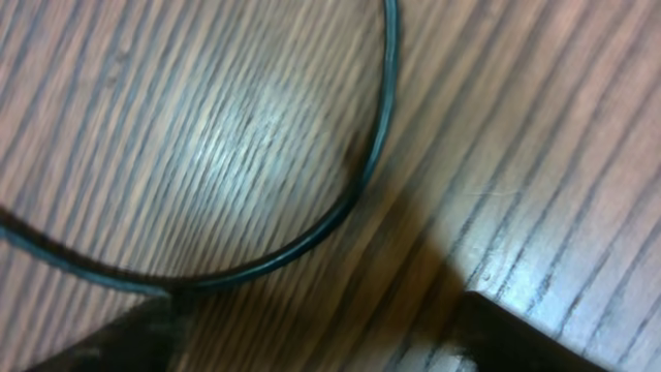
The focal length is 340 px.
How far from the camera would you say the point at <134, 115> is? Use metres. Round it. 0.10
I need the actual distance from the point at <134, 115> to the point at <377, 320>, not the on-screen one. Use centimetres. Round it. 9
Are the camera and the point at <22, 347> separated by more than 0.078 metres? yes
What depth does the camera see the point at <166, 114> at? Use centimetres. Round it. 10
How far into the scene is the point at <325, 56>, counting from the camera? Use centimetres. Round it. 9
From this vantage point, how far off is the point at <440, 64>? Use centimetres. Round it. 9
